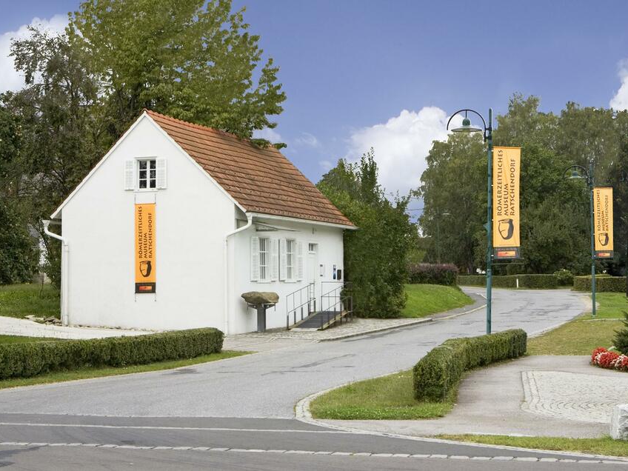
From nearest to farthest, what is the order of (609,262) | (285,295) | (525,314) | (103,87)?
(285,295), (525,314), (103,87), (609,262)

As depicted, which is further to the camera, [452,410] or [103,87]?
[103,87]

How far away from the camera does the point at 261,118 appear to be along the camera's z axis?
4114 centimetres

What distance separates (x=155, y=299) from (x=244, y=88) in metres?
19.6

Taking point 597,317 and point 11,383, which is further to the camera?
point 597,317

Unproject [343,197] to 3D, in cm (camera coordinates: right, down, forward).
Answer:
(142, -180, 4192)

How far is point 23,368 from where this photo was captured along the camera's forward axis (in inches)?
770

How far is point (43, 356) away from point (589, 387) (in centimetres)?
1174

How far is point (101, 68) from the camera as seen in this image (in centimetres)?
5004

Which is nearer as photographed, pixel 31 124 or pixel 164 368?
pixel 164 368

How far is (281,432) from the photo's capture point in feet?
39.7

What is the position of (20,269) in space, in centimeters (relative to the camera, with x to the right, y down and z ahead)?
(-801, 92, 2440)

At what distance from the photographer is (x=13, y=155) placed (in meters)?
24.9

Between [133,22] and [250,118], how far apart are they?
12.5m

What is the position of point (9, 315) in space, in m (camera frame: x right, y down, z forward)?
(-12.42, 3.25, 36.52)

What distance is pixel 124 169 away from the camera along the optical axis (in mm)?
32805

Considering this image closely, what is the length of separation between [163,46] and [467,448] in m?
42.2

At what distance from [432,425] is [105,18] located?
44.0 metres

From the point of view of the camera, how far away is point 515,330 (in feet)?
78.5

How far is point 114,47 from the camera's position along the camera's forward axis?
50378mm

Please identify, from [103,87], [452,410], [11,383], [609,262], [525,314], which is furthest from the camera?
[609,262]

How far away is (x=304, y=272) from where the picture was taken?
35918 mm

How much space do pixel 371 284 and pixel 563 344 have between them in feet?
44.6
